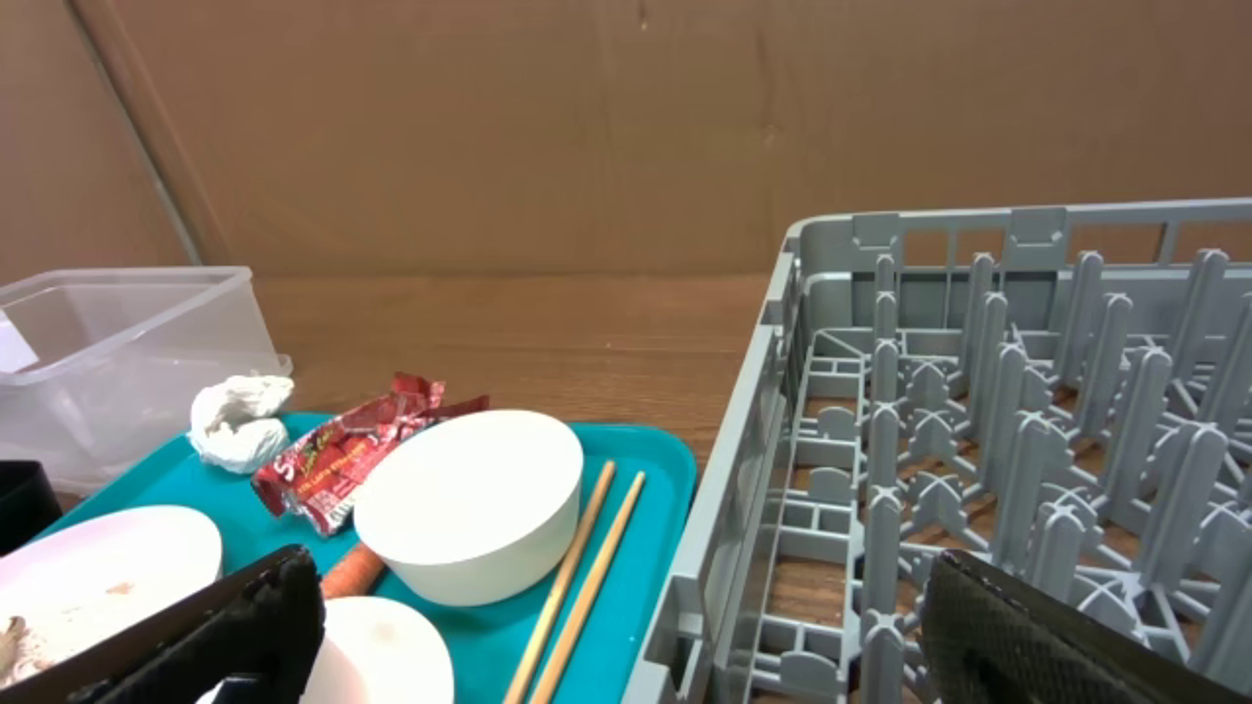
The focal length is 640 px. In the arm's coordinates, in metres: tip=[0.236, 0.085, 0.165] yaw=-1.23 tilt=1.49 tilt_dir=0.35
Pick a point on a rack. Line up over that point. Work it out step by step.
Rack: at (979, 450)
Where the gripper would land: below the image
Gap right in the image ≈ 0.171 m
Gap up in the image ≈ 0.211 m
Image right, in the arm's axes = (cos(yaw), sin(yaw)) = (cos(-1.23), sin(-1.23)) = (0.334, -0.942)
Image up, in the arm's axes = (-sin(yaw), cos(yaw)) = (0.942, 0.334)
Move = gap right × image right + gap up × image up = 0.171 × (0.334, -0.942) + 0.211 × (0.942, 0.334) = (0.256, -0.091) m
Goal = tip + move = (0.236, 0.085) + (0.256, -0.091) = (0.492, -0.006) m
Length of the move = √(0.256² + (-0.091)²) = 0.272 m
Lined up already (within 0.02 m)? 0.272 ≥ 0.02, so no
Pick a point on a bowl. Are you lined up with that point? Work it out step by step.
Bowl: at (470, 503)
Where the gripper would land: below the image
Gap right in the image ≈ -0.101 m
Gap up in the image ≈ 0.181 m
Image right, in the arm's axes = (cos(yaw), sin(yaw)) = (cos(-1.23), sin(-1.23)) = (0.334, -0.942)
Image up, in the arm's axes = (-sin(yaw), cos(yaw)) = (0.942, 0.334)
Move = gap right × image right + gap up × image up = -0.101 × (0.334, -0.942) + 0.181 × (0.942, 0.334) = (0.137, 0.156) m
Goal = tip + move = (0.236, 0.085) + (0.137, 0.156) = (0.373, 0.241) m
Length of the move = √(0.137² + 0.156²) = 0.208 m
Lined up (within 0.02 m)? 0.208 ≥ 0.02, so no
